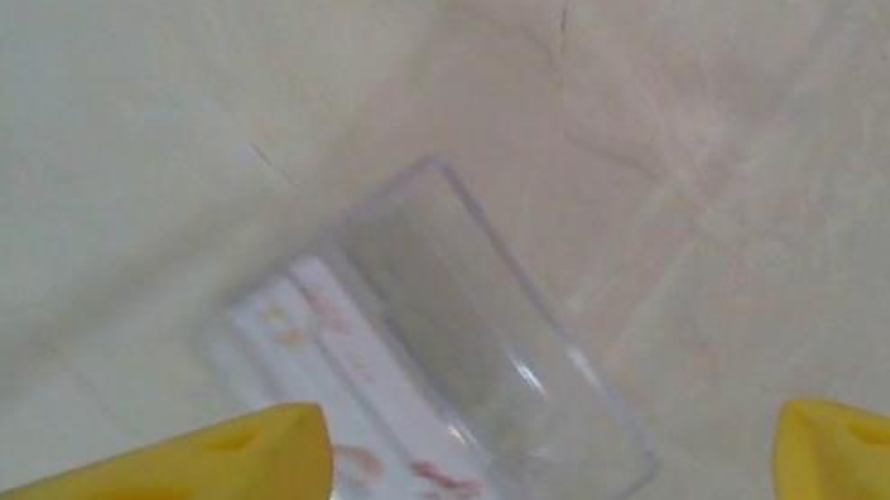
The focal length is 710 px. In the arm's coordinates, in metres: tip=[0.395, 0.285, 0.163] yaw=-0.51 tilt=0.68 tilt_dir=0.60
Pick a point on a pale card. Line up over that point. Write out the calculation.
Pale card: pixel (360, 414)
Going straight down, the gripper lands at: (396, 343)
Gap right in the picture ≈ -0.013 m
Gap up in the picture ≈ -0.018 m
Picture right, in the arm's axes = (cos(yaw), sin(yaw)) = (cos(-0.51), sin(-0.51)) = (0.873, -0.488)
Picture up, in the arm's axes = (-sin(yaw), cos(yaw)) = (0.488, 0.873)
Move = gap right * picture right + gap up * picture up = -0.013 * (0.873, -0.488) + (-0.018) * (0.488, 0.873) = (-0.020, -0.009) m
Goal = tip + move = (0.395, 0.285) + (-0.020, -0.009) = (0.375, 0.276) m
Length of the move = sqrt((-0.020)^2 + (-0.009)^2) = 0.022 m
Already lined up (within 0.02 m)? 0.022 >= 0.02, so no
